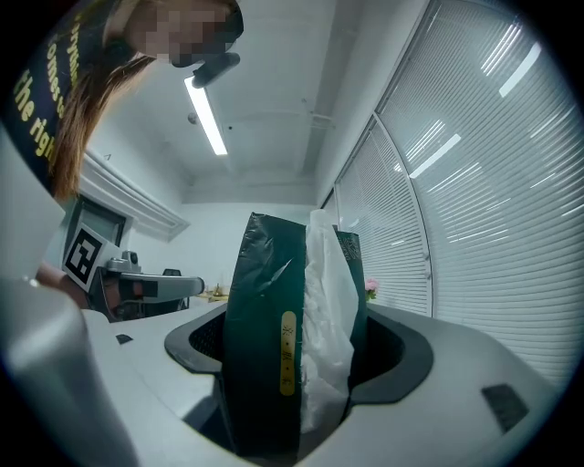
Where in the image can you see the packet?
(273, 337)

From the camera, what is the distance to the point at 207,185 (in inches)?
112.44

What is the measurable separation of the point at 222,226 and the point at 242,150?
161.6cm

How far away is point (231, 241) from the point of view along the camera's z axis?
8.375 feet

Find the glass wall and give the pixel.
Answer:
(474, 181)

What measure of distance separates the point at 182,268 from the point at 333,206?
3.196 meters

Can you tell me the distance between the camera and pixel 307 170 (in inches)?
123.23

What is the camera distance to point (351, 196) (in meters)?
1.483

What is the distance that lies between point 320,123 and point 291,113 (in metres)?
0.503

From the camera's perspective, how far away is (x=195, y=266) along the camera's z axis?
7.739ft

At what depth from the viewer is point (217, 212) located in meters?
2.688

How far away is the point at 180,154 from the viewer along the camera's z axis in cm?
219.3

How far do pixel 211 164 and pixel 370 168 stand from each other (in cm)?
316.7

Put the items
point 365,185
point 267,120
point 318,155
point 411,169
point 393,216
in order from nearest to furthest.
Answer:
point 411,169
point 393,216
point 365,185
point 267,120
point 318,155

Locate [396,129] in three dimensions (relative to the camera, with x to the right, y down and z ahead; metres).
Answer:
(0.730, -0.747, 0.705)

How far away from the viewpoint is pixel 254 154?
2632mm

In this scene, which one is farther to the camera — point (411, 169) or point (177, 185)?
point (177, 185)

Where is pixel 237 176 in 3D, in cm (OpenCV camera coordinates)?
(-131.9, -134.5, 297.3)

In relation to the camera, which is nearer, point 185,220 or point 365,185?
point 365,185
